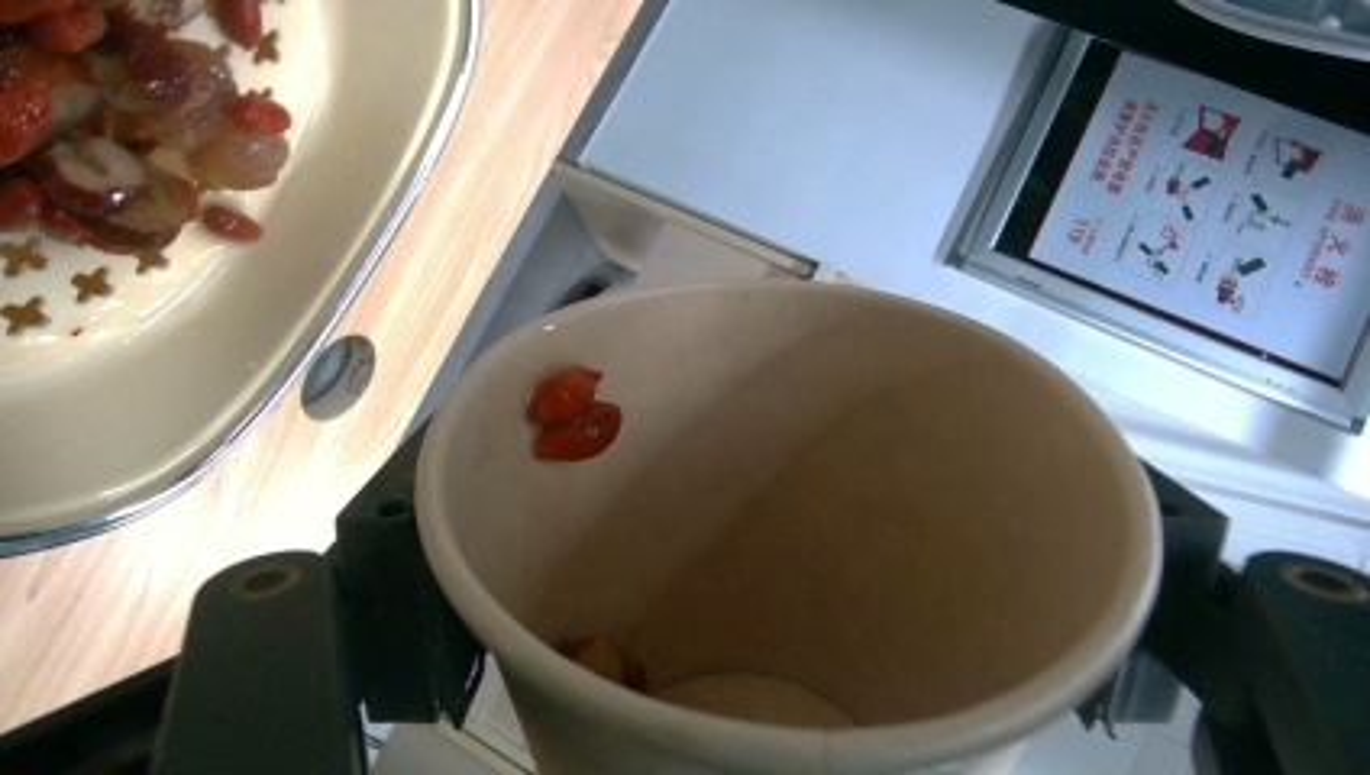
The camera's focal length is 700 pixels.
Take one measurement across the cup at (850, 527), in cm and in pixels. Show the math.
Real span ~ 7.1 cm
Opposite edges: (418, 527), (1158, 527)
Span in pixels = 1158 - 418 = 740 px
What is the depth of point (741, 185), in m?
1.515
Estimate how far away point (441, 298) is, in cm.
41.4
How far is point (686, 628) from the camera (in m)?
0.146
